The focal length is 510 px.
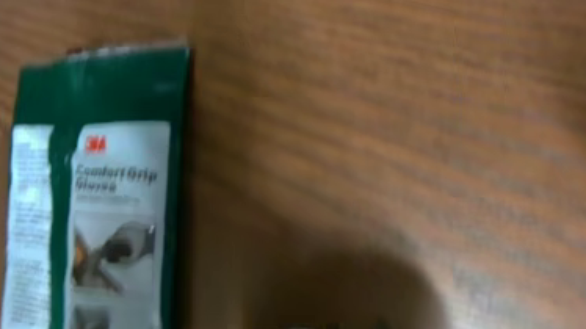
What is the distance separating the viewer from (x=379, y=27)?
0.215 meters

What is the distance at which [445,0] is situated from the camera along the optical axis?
201 mm

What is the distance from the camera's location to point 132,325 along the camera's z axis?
262 mm

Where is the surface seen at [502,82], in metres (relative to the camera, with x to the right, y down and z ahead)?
(0.080, -0.031, 0.187)

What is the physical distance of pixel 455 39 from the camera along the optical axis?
19.8 cm

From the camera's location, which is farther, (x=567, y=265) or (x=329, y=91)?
(x=329, y=91)

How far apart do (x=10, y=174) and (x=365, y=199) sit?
9.15 inches

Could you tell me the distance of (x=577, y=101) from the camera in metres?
0.173

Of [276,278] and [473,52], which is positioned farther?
[276,278]

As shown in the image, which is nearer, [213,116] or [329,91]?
[329,91]

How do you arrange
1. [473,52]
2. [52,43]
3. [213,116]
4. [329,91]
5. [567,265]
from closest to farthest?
[567,265]
[473,52]
[329,91]
[213,116]
[52,43]

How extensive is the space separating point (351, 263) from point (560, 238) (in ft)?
0.276

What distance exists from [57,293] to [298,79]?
0.179 metres

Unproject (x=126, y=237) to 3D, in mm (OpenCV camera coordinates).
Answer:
(-83, 37, 266)

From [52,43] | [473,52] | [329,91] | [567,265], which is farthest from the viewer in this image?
[52,43]

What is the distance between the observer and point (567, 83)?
175 millimetres

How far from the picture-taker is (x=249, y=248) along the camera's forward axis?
24.4 cm

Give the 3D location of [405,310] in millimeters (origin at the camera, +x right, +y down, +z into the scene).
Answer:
(46, 60, 202)

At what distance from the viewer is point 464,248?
0.191 metres

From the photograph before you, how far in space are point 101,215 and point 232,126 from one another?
85 mm

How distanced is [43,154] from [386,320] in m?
0.217

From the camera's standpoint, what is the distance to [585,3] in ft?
0.568

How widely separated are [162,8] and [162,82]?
0.043 m
